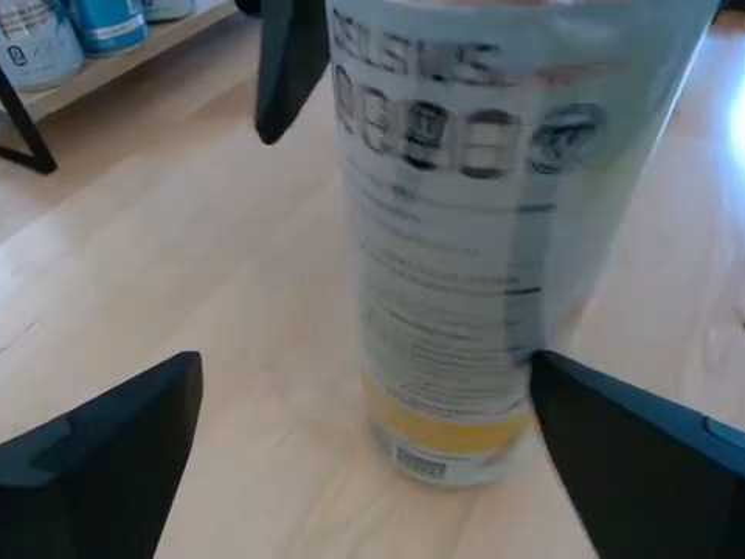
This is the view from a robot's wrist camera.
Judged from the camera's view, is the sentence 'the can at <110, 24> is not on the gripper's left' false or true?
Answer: False.
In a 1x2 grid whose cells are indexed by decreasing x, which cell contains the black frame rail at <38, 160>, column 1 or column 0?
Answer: Column 1.
